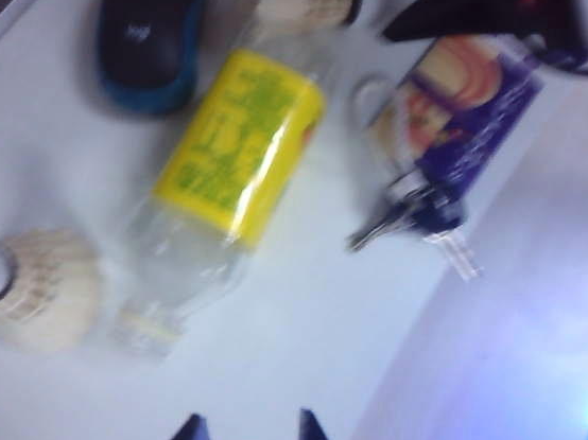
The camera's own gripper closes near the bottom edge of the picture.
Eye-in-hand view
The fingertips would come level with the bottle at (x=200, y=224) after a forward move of 4.9in.
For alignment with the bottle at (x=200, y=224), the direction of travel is left.
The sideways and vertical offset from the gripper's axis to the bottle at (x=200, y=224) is 1.5in left and 0.8in down.
